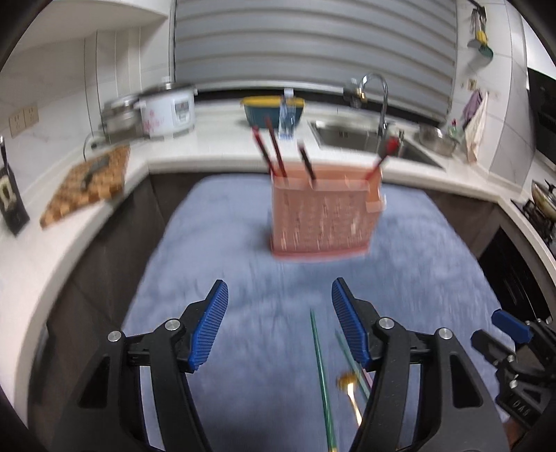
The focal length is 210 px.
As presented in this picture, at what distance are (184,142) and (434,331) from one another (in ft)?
2.90

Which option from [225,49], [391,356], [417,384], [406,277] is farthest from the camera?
[225,49]

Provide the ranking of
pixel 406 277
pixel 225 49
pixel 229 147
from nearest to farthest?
pixel 406 277 → pixel 229 147 → pixel 225 49

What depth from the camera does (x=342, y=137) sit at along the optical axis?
1.00 metres

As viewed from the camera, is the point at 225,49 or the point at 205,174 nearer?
the point at 205,174

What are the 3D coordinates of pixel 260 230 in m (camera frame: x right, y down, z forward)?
(-0.035, 0.009, 0.415)

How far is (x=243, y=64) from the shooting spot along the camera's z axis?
2.842ft

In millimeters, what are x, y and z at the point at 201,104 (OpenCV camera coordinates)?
(-436, -689, 1020)

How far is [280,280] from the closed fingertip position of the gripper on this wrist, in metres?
0.20

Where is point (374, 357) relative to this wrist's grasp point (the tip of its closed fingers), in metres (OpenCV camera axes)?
(0.034, 0.012, -0.071)

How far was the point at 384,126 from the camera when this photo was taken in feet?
3.02

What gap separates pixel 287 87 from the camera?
956 millimetres

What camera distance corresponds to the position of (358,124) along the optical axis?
1.02 meters

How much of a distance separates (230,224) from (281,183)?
0.19 meters

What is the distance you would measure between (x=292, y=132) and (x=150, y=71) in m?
0.93

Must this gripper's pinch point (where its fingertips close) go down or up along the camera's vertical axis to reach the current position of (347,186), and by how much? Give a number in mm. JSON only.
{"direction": "up", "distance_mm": 88}

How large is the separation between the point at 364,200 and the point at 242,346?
0.863 feet

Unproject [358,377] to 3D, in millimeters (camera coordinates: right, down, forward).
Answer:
(98, 186, 201)

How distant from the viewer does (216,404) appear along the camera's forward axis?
0.17m

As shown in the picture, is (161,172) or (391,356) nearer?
(391,356)

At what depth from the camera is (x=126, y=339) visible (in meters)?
0.06

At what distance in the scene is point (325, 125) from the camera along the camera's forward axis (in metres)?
0.98

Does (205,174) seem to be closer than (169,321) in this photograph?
No

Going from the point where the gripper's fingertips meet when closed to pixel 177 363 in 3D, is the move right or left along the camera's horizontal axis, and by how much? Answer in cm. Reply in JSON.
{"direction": "left", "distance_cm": 3.3}

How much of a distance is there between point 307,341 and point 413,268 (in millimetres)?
241

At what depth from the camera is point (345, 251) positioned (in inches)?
14.43

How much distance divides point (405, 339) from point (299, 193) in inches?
9.39
